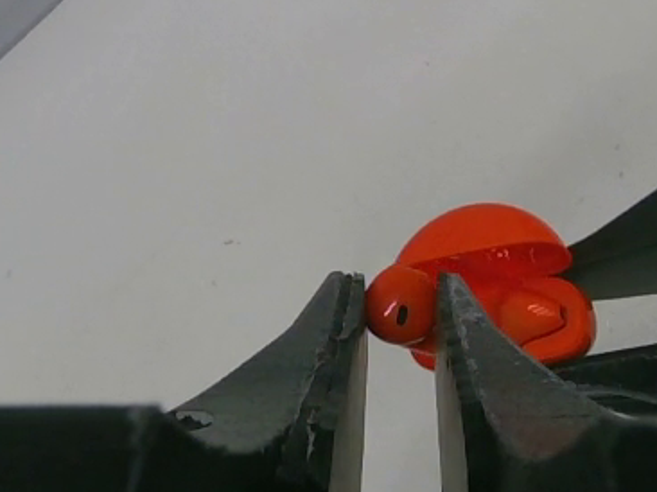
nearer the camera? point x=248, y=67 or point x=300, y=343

Looks like point x=300, y=343.

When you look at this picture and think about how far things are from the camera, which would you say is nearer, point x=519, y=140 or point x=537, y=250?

The nearer one is point x=537, y=250.

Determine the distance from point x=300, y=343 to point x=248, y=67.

approx 42.1 centimeters

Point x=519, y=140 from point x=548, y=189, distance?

Roughly 3.5 centimeters.

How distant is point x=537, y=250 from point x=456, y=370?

The distance is about 8.2 centimeters.

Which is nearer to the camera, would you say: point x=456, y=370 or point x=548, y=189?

Point x=456, y=370 is closer.

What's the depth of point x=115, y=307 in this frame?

47.6 centimeters.

